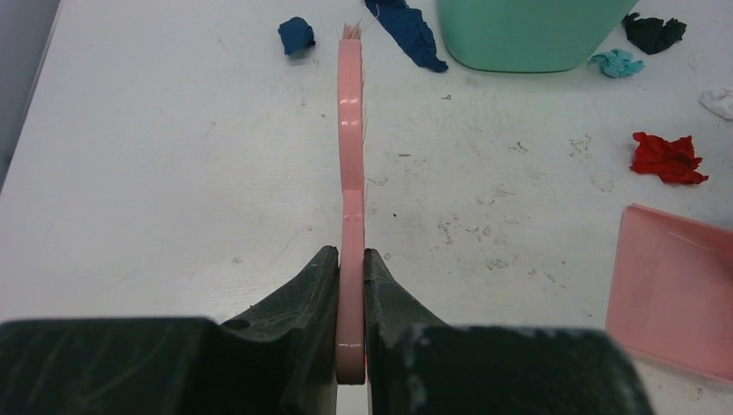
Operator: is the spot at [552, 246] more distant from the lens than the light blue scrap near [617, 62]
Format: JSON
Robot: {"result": false}
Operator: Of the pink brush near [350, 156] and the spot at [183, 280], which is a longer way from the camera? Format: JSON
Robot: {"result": "spot at [183, 280]"}
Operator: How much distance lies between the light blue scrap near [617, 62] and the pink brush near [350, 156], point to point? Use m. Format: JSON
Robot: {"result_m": 0.445}
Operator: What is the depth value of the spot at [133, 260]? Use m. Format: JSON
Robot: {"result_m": 0.335}
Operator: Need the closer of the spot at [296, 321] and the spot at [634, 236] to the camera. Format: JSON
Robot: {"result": "spot at [296, 321]"}
